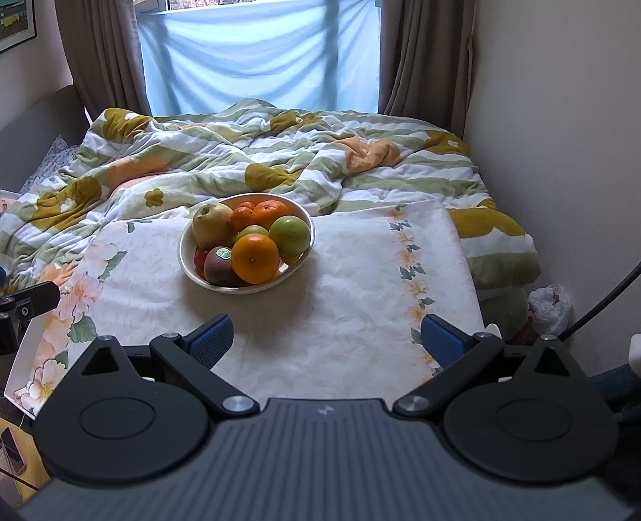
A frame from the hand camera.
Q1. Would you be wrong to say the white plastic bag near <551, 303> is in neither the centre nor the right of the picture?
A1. Yes

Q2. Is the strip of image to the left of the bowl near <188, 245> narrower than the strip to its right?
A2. Yes

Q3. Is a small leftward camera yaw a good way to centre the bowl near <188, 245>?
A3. Yes

